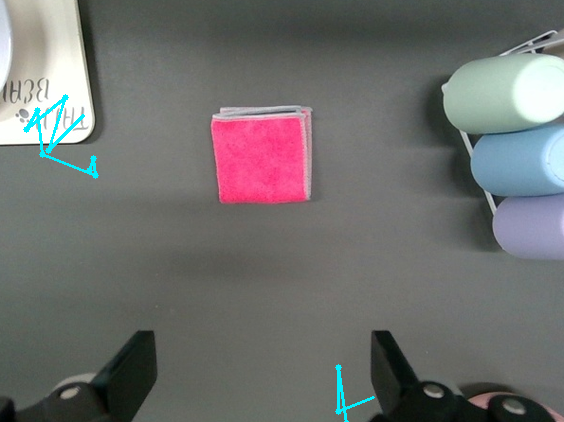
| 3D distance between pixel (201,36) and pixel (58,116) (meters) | 0.23 |
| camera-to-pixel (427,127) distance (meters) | 0.46 |
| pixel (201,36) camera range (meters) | 0.46 |
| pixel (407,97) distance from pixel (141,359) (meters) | 0.42 |
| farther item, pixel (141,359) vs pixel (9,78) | pixel (9,78) |
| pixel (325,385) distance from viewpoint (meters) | 0.56 |
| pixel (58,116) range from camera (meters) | 0.50 |
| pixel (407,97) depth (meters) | 0.45 |
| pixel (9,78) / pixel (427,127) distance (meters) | 0.56 |
